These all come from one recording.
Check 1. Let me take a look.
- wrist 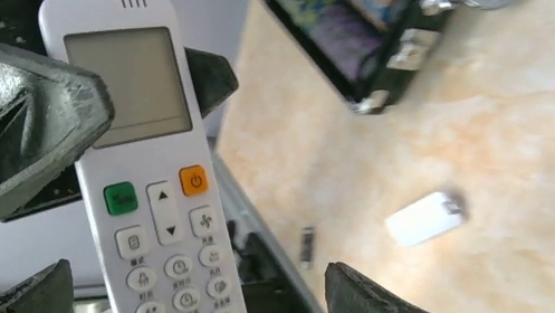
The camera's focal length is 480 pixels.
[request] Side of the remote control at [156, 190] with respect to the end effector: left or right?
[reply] Left
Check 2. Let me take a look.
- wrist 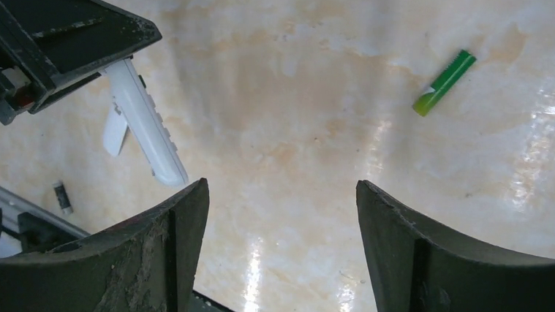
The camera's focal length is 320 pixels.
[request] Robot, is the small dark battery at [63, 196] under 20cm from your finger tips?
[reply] No
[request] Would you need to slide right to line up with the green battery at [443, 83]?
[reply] Yes
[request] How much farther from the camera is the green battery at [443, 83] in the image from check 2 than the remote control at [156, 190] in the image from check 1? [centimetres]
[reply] 2.8cm
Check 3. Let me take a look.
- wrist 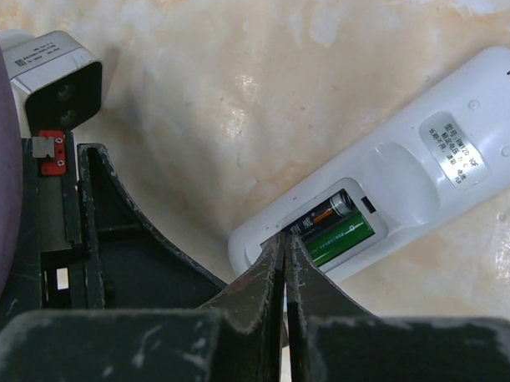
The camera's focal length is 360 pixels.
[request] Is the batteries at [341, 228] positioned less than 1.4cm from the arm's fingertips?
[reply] No
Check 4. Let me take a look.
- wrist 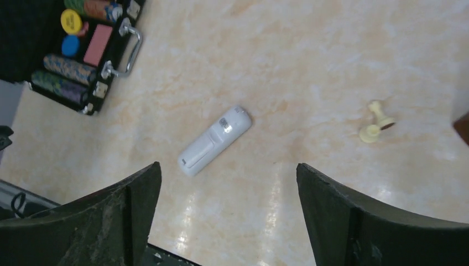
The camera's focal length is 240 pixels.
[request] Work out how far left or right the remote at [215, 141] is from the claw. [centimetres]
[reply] 2.7cm left
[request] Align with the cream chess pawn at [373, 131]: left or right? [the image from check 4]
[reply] Right
